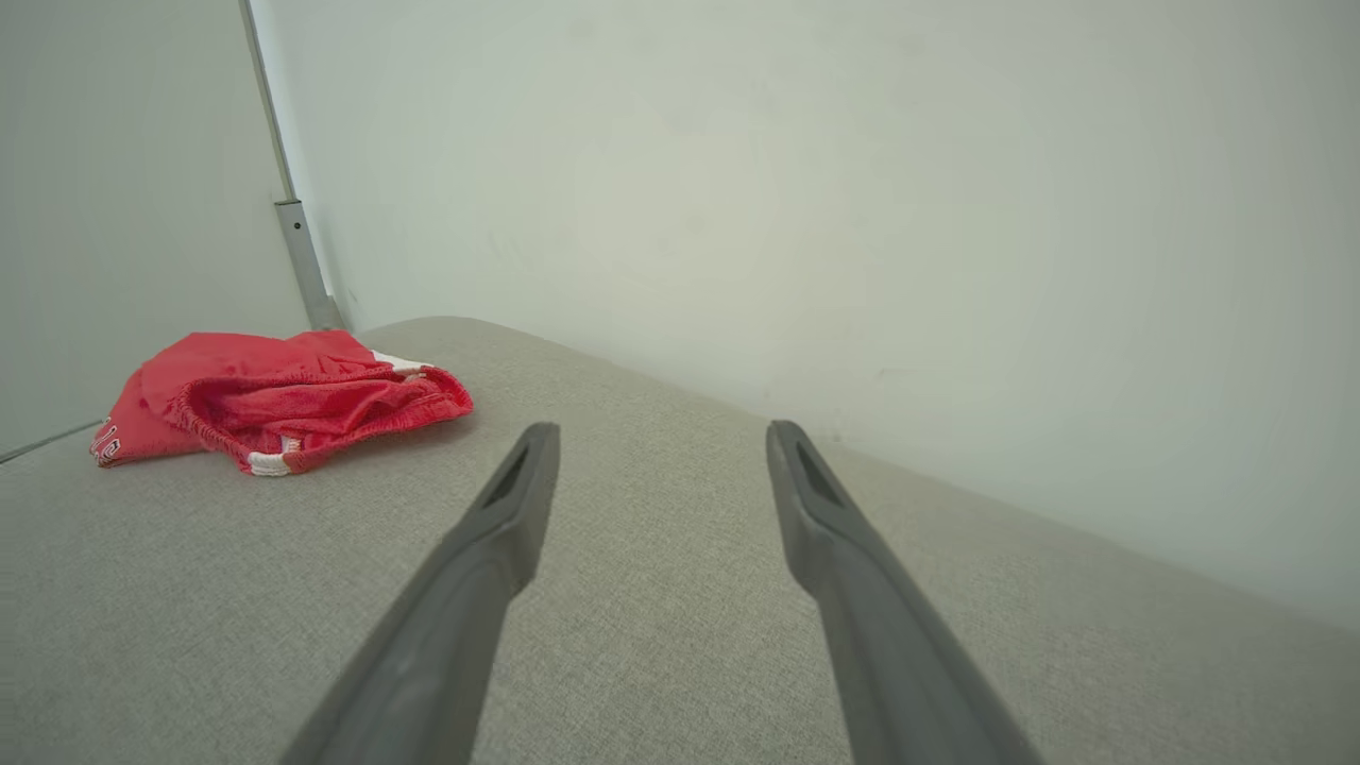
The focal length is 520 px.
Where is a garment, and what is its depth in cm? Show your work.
Location: (281, 398)
Edge pixels: (109, 413), (463, 388)
Span in pixels = √((463 − 109)² + (413 − 388)²) = 355 px
True span ≈ 22.5 cm
Distance from the camera = focal length × true span / span in pixels = 520 × 22.5 / 355 = 33.0 cm
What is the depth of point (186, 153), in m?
0.772
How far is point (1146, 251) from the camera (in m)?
0.366
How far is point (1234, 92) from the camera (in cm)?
31.2
